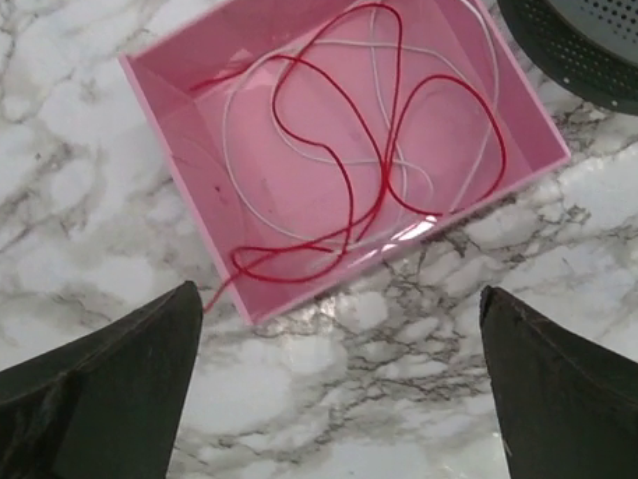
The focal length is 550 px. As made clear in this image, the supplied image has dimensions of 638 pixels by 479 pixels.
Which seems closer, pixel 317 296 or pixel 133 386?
pixel 133 386

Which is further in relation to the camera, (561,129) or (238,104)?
(238,104)

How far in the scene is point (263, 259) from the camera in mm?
318

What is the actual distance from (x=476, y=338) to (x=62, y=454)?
0.850 feet

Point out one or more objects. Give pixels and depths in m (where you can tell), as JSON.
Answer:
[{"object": "pink box", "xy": [172, 120], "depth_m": 0.292}, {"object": "thin dark-red cable", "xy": [384, 166]}]

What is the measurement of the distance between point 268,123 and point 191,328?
21.3 cm

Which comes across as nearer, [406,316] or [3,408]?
[3,408]

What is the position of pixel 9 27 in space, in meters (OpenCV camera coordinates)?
(-0.209, -0.143, 0.381)

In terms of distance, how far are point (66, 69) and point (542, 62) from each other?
30.3cm

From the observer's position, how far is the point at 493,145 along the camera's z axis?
1.003 ft

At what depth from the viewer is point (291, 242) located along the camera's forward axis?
0.329m

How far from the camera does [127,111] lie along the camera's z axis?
0.360 m

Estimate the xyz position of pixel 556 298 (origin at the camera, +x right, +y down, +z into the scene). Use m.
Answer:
(0.134, 0.033, 0.300)

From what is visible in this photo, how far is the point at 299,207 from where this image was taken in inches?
12.95

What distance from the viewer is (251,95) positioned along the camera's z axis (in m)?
0.338

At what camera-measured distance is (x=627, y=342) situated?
0.954ft

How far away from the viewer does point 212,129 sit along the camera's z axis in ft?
1.124

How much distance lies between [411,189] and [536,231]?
2.98 inches
